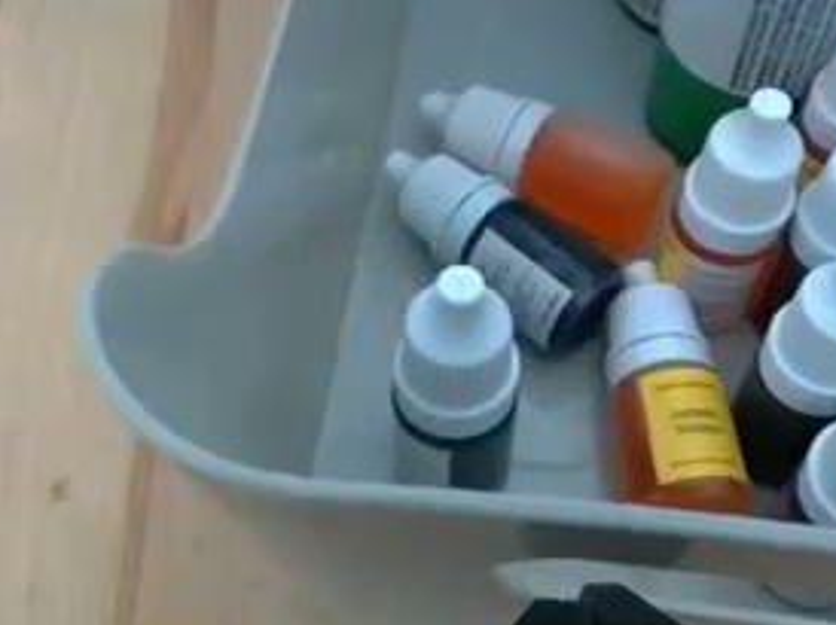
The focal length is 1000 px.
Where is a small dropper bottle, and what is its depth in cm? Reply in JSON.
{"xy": [822, 367], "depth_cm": 14.6}
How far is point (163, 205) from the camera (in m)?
0.193
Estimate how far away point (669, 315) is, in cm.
16.7
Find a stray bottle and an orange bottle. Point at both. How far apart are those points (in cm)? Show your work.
Stray bottle: at (480, 230), depth ≈ 17.7 cm
Orange bottle: at (584, 172), depth ≈ 17.7 cm
Gap in the image plane ≈ 2.1 cm
Depth gap = 17.7 - 17.7 = 0.0 cm
Total distance = √(gap in the image plane² + depth gap²) = √(2.1² + 0.0²) = 2.1 cm
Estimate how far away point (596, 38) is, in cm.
21.8
